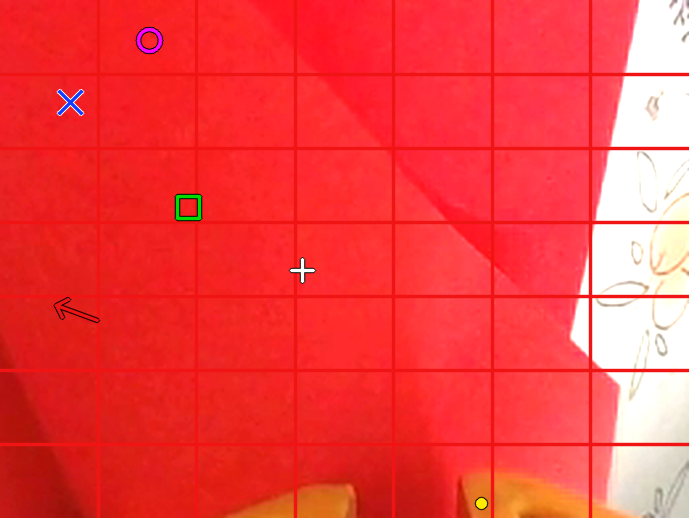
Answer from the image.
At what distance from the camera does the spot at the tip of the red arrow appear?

7.6 centimeters

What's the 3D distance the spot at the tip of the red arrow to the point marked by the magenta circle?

2.0 centimeters

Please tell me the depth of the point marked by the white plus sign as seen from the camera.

8.7 centimeters

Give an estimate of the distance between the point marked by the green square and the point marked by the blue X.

1.3 centimeters

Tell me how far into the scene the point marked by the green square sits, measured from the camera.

7.9 centimeters

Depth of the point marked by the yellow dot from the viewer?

8.6 centimeters

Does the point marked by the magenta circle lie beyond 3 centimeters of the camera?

Yes

